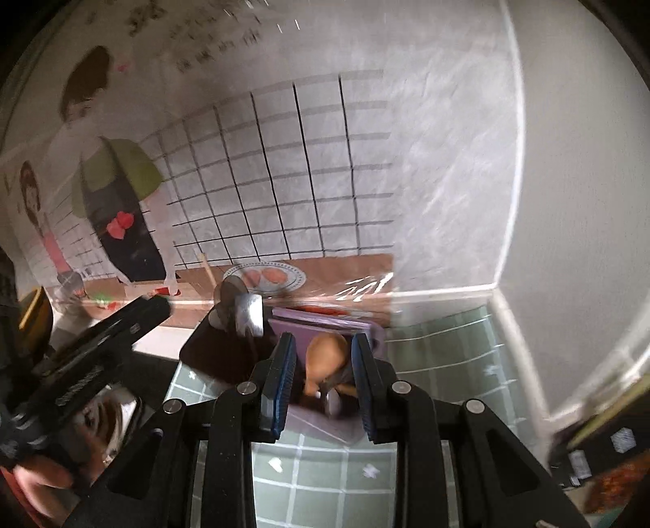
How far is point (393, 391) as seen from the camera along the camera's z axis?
0.074 metres

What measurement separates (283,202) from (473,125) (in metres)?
0.212

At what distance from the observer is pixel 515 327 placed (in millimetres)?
226

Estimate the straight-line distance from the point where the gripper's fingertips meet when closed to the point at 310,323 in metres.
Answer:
0.103

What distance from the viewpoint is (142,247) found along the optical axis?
0.310 m

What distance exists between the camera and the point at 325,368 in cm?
19.0

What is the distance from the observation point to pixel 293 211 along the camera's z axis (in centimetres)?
25.8

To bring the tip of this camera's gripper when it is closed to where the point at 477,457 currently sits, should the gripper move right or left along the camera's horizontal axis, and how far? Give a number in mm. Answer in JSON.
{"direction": "right", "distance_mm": 40}

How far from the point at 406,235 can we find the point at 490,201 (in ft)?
0.350

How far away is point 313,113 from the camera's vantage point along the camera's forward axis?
0.630ft

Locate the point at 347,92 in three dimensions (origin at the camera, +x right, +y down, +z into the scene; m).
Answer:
(0.021, -0.162, 0.177)

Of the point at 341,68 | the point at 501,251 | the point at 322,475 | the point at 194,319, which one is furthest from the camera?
the point at 194,319

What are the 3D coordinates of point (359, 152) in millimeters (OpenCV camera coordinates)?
(33, -116, 212)

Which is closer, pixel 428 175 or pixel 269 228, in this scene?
pixel 428 175

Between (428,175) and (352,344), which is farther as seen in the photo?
(428,175)

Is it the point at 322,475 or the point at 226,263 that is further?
the point at 226,263

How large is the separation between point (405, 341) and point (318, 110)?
287 millimetres

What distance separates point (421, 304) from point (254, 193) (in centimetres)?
24.0

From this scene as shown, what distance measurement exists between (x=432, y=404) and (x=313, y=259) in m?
0.239

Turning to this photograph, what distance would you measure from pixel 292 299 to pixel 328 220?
0.415 feet

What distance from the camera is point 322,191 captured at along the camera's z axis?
0.791 ft

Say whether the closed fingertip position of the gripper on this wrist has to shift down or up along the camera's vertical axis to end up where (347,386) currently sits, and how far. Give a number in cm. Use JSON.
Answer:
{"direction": "down", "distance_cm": 4.8}

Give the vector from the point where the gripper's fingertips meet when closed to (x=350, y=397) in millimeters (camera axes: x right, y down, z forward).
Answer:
(19, 56, 44)

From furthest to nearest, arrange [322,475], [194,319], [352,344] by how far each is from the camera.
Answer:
1. [194,319]
2. [322,475]
3. [352,344]

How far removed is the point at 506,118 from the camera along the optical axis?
0.525 ft

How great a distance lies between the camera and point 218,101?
0.185 m

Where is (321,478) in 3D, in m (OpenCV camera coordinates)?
(-0.002, 0.205, 0.192)
